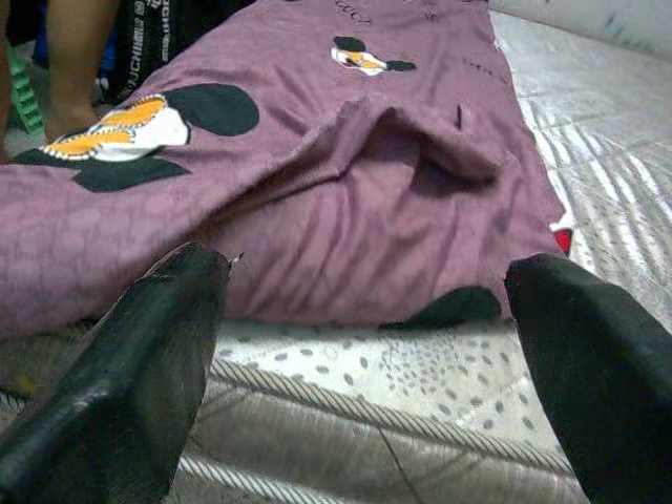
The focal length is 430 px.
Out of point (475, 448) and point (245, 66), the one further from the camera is point (245, 66).
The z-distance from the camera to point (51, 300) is 21.5 cm.
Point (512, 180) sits 35.1 cm from the camera.
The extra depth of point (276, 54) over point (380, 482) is 33.8 cm.
